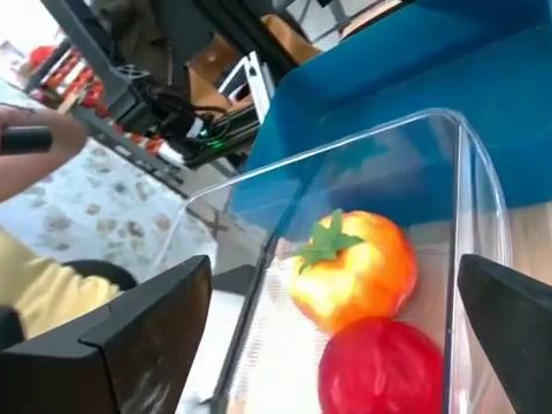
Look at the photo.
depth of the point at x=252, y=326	0.331 metres
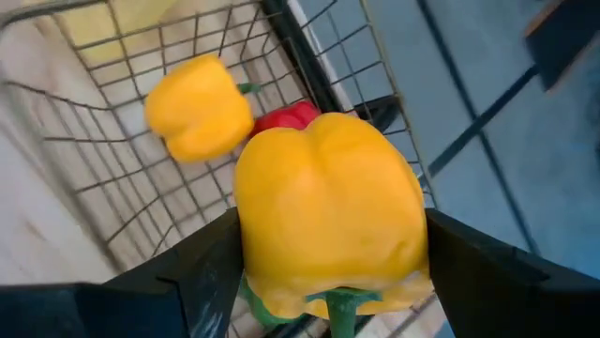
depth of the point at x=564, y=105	2.357 metres
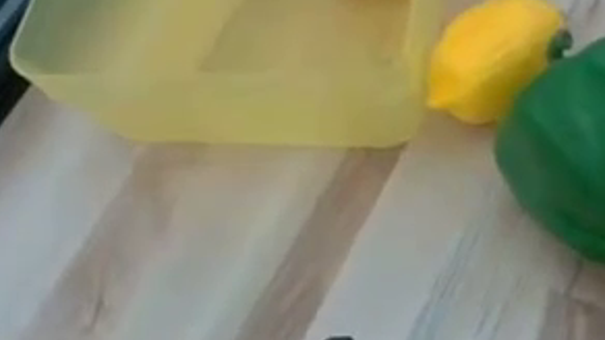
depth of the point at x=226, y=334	0.312 metres
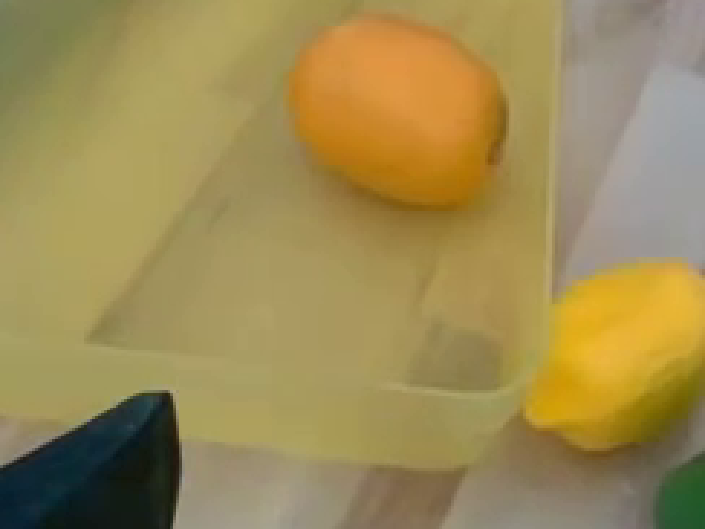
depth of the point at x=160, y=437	0.098 metres
